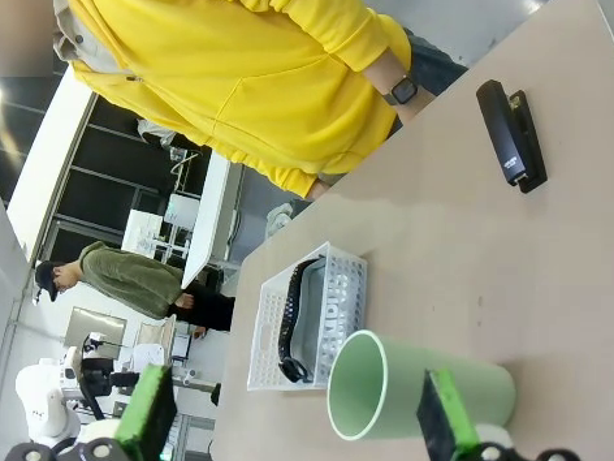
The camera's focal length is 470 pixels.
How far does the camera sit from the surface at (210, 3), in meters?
The surface at (210, 3) sits about 0.672 m away.
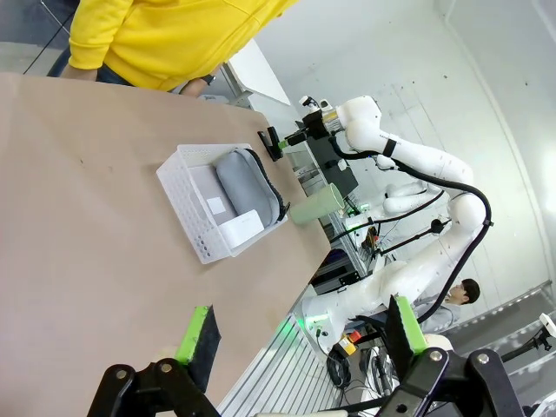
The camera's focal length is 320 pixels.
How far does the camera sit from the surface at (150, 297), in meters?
The surface at (150, 297) sits about 0.426 m away.
